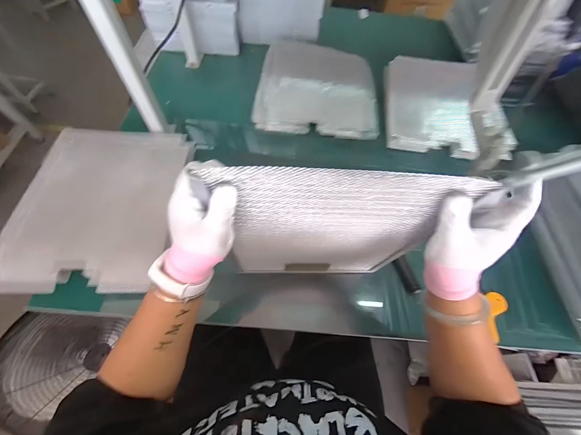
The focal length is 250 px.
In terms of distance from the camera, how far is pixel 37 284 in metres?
0.44

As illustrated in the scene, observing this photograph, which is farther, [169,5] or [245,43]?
[245,43]

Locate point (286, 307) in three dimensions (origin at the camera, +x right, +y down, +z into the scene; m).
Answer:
(-0.013, 0.254, 0.716)

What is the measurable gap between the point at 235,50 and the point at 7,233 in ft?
2.46

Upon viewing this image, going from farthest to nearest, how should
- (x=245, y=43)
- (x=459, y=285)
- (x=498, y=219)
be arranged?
(x=245, y=43) → (x=459, y=285) → (x=498, y=219)

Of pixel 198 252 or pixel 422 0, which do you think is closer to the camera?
pixel 198 252

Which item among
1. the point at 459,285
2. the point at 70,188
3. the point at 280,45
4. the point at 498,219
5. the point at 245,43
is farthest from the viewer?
the point at 245,43

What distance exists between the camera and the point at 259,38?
2.761 feet

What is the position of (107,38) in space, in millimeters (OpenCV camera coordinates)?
(-311, -304, 430)

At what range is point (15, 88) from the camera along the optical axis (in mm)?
1366

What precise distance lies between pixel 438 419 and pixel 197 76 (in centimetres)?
100.7

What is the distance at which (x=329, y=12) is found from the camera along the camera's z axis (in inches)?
40.69

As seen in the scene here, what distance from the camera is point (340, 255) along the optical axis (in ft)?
1.48

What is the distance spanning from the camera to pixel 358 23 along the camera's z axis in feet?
3.33

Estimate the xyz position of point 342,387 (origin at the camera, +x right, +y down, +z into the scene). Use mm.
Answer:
(131, 434, 644)

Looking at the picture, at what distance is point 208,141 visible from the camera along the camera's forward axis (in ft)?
3.20

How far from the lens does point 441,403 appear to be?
335mm

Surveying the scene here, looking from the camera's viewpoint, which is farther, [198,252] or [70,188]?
[70,188]

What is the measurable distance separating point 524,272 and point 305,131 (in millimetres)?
611

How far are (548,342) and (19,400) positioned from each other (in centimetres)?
129.8

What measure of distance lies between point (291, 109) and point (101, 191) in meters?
0.47

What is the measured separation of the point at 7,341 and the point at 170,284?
801mm

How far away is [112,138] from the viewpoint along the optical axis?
68.9 cm
